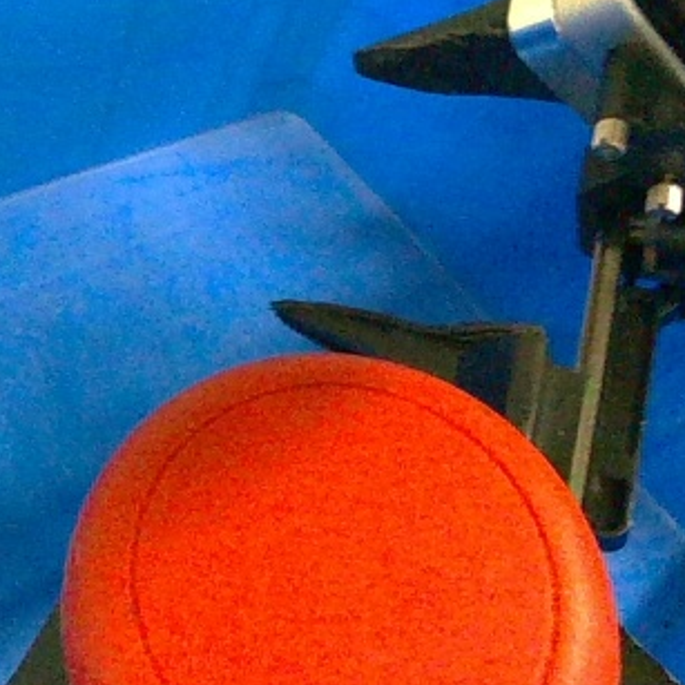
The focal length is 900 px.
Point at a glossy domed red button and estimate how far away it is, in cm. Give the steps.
Location: (342, 587)
Edges: (65, 575), (608, 575)
Apparent span = 608 - 65 = 543 px
True span: about 3.9 cm
Depth = focal length * true span / apparent span = 900 * 3.9 / 543 = 6.5 cm
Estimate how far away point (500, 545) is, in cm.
6.4
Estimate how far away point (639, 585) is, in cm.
37.4
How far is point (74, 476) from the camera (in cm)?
33.4
